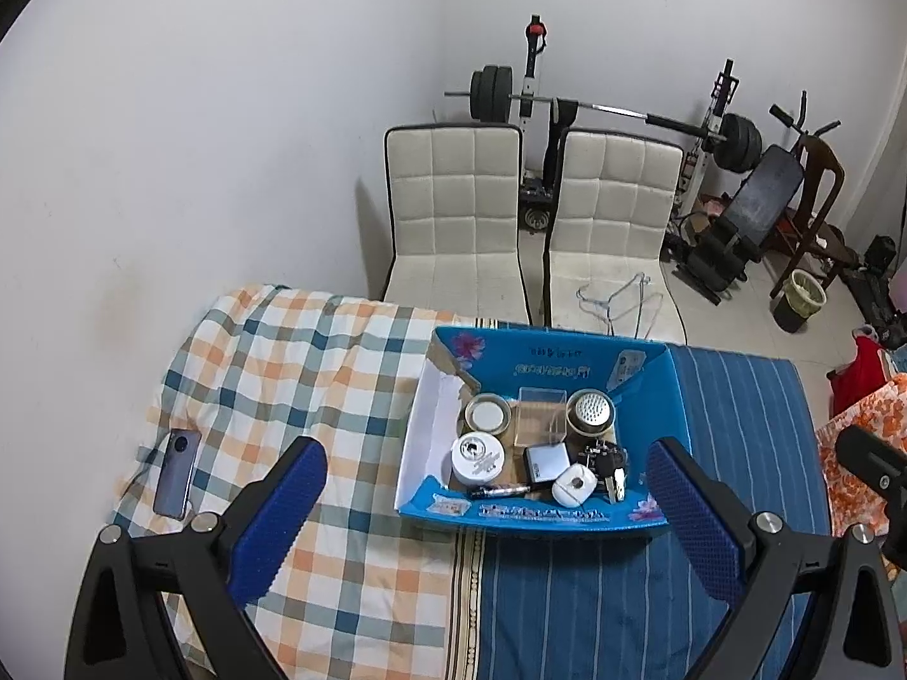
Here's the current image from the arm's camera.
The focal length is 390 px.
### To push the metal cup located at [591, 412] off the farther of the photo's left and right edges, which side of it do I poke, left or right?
right

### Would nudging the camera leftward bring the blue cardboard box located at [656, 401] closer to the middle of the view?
no

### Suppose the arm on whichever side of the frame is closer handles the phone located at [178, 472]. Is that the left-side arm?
yes

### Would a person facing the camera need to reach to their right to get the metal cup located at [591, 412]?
no

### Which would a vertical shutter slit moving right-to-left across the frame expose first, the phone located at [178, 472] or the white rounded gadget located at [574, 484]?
the white rounded gadget

